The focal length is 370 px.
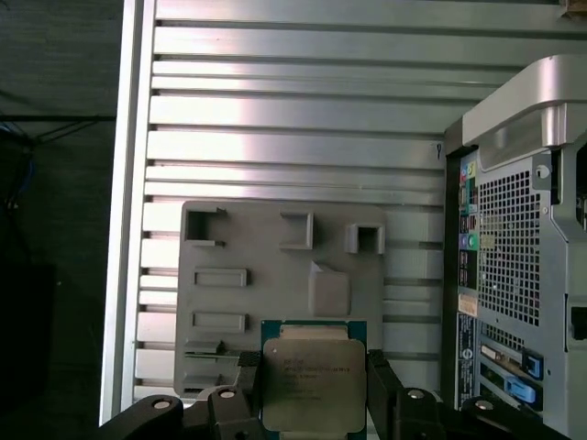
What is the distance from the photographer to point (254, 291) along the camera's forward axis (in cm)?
38.5

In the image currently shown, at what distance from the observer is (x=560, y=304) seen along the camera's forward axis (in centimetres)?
22.4

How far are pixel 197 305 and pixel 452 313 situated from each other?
264 mm

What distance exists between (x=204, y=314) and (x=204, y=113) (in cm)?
21.9

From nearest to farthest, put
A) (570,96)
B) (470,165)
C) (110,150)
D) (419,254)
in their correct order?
(570,96) < (470,165) < (419,254) < (110,150)

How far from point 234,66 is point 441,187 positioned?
10.42 inches

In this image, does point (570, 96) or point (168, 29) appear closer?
point (570, 96)

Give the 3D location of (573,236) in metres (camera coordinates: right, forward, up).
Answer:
(0.175, 0.224, -0.008)

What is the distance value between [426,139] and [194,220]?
263 mm

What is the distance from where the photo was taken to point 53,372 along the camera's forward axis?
4.020 ft

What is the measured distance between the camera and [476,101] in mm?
397

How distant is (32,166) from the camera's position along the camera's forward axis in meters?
1.264

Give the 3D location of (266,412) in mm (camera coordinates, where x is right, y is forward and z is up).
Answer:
(-10, 149, -78)

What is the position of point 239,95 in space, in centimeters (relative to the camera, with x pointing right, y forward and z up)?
(-5.8, 40.3, 14.2)

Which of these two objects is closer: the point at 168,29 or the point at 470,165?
the point at 470,165

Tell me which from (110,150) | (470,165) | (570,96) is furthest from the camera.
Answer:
(110,150)

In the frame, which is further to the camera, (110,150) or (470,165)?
(110,150)

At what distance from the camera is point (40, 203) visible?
1.262 meters

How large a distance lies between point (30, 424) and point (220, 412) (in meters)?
1.548

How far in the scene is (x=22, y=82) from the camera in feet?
4.269

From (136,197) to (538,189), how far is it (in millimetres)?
371

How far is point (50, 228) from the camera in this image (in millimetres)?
1256

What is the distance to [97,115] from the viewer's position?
1286mm
